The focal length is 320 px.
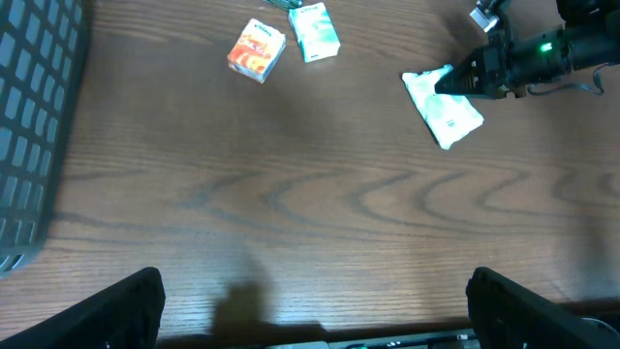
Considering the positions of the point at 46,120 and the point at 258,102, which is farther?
the point at 258,102

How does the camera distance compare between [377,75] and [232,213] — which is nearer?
[232,213]

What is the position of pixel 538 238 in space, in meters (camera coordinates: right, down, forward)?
(0.340, 0.095, 0.468)

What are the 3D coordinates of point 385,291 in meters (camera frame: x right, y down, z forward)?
(0.096, 0.151, 0.410)

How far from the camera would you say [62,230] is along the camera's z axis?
0.356 meters

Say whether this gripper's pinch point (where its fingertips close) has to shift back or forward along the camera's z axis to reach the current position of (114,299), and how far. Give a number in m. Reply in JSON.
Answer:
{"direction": "back", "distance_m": 0.017}

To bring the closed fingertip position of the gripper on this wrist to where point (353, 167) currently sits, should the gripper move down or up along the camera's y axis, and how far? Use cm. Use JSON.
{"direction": "up", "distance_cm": 4.5}

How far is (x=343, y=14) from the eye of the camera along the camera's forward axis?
1.596 feet

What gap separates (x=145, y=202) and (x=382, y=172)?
0.309 metres

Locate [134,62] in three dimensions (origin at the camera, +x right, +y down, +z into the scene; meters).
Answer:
(-0.234, -0.149, 0.411)

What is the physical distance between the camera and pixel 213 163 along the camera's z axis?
0.403m

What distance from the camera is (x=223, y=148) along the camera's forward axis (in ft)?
1.343

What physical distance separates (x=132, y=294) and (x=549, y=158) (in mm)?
604

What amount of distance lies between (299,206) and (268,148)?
0.086m

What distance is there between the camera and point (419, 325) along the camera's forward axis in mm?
409

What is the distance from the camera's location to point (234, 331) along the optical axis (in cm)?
36.8

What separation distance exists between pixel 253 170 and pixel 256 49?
160 millimetres

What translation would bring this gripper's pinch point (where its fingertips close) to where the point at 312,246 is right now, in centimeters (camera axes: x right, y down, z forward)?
(0.2, 5.8, 30.9)

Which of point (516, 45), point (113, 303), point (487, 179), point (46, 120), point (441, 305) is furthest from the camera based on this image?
point (487, 179)

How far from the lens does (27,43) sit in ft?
0.947

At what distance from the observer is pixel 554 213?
18.98 inches

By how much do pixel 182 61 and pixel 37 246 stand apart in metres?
0.277

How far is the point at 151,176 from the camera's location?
386 mm

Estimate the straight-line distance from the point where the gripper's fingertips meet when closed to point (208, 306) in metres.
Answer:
0.322

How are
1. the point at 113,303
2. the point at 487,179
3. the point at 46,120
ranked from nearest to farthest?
the point at 113,303
the point at 46,120
the point at 487,179

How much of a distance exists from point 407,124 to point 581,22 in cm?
21.7
